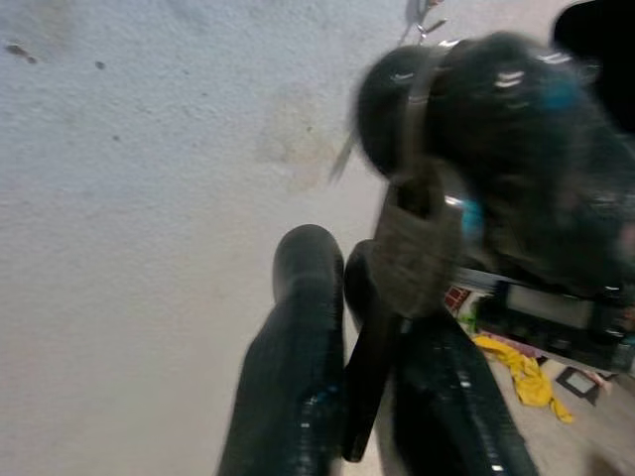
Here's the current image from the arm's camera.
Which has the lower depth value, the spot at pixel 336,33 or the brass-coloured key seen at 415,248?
The brass-coloured key seen at 415,248 is nearer the lens.
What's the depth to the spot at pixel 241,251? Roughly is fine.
Maybe 13 in.
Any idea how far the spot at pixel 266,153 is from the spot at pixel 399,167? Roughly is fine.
About 9 in.
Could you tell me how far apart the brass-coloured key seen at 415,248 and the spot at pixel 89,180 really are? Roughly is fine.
Approximately 8 in.
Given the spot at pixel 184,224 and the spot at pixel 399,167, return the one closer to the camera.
The spot at pixel 399,167 is the nearer one.
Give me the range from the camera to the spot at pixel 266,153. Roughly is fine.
11 in from the camera.
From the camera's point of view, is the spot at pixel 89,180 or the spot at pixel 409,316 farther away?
It would be the spot at pixel 89,180.
